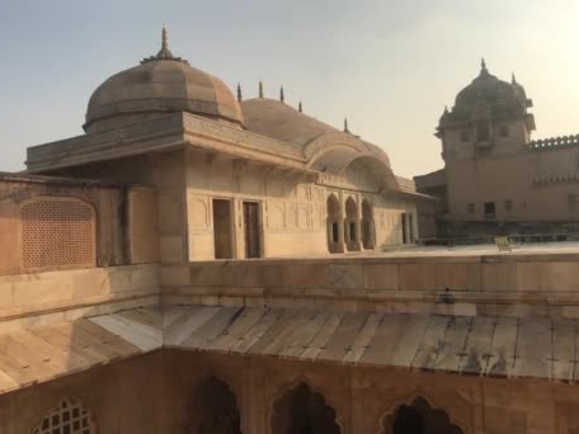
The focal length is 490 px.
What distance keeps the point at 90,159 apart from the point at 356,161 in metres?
10.2

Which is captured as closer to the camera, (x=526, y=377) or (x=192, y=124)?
(x=526, y=377)

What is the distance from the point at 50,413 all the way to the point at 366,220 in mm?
14396

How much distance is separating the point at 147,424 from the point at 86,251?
309 centimetres

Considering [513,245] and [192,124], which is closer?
[192,124]

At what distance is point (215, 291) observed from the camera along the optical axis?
27.9 ft

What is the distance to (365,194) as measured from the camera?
62.2 ft

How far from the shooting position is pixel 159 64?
13.3 m

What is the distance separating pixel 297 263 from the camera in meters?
7.74

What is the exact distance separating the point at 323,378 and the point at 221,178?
4.95 metres

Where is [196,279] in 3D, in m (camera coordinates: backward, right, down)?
(-8.80, -1.70, 1.14)

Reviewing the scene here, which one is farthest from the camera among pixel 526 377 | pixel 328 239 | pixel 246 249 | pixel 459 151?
pixel 459 151

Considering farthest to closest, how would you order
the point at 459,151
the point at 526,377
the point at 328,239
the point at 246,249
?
1. the point at 459,151
2. the point at 328,239
3. the point at 246,249
4. the point at 526,377

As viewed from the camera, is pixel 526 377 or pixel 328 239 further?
pixel 328 239

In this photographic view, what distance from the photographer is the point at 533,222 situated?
93.1ft

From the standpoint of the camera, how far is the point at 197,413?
8.85m

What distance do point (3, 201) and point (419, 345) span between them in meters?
6.10

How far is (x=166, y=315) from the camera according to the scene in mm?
8609

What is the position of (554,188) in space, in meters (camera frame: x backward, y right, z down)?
(-28.43, 15.16, -1.64)

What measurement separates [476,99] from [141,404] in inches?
1158

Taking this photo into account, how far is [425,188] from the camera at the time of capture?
33.2 meters

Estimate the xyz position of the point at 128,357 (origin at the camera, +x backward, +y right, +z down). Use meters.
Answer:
(-7.15, -2.39, 2.09)

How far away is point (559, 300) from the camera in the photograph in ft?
19.8
